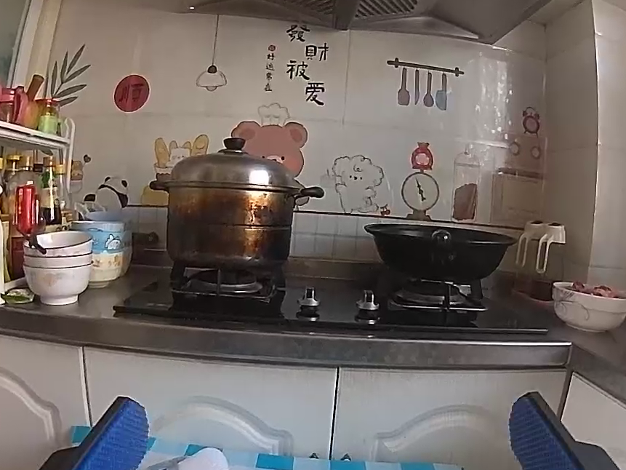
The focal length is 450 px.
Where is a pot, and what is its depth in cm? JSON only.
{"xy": [228, 201], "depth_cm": 77.2}
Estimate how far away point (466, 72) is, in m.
1.125
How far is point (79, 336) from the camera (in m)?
0.610
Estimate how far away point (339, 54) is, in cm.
109.5
